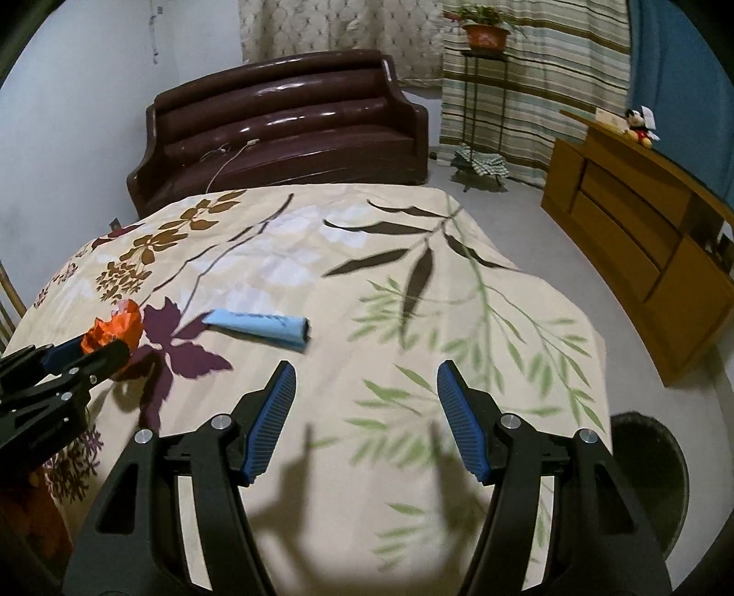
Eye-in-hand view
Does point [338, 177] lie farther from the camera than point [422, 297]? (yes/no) Yes
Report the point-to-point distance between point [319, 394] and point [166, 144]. About 2275 millimetres
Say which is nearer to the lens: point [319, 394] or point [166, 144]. Point [319, 394]
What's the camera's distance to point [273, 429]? About 85 millimetres
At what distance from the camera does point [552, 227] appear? About 1377 millimetres
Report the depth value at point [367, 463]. About 129 millimetres
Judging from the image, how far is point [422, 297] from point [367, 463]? About 126 millimetres
